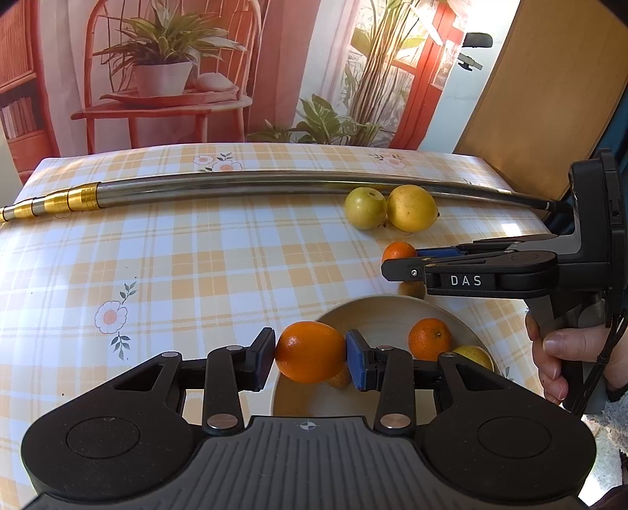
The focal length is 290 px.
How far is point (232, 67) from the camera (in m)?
0.514
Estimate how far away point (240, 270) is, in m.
0.248
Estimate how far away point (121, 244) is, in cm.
23.7
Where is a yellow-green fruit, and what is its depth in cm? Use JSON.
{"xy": [413, 211], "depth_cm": 29.3}
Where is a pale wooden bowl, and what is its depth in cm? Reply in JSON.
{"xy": [384, 319], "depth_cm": 22.8}
